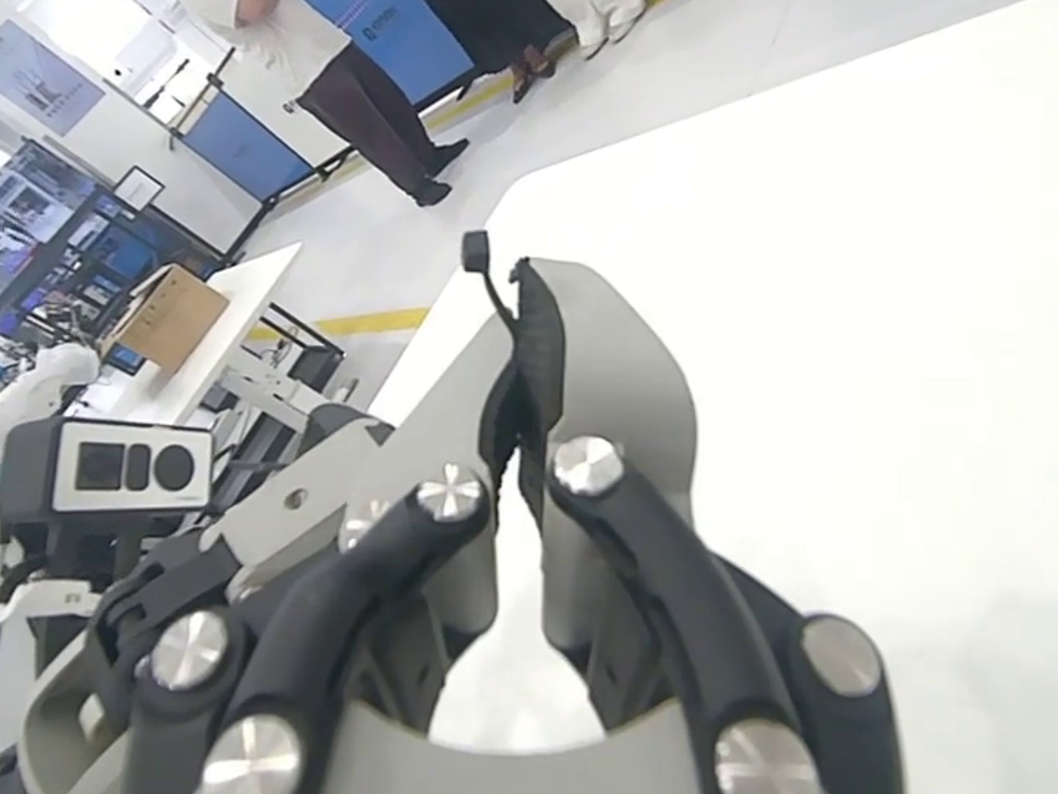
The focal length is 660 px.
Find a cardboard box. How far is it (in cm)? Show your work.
Pixel: (173, 313)
Opposite edges: (138, 355), (196, 278)
Span in the image = √((196 − 138)² + (355 − 278)²) = 96 px
True span ≈ 22.3 cm
Distance = focal length × true span ÷ span in the image = 660 × 22.3 ÷ 96 = 153.3 cm
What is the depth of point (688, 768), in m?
0.061
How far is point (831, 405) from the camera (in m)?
0.312
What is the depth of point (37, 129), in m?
3.674
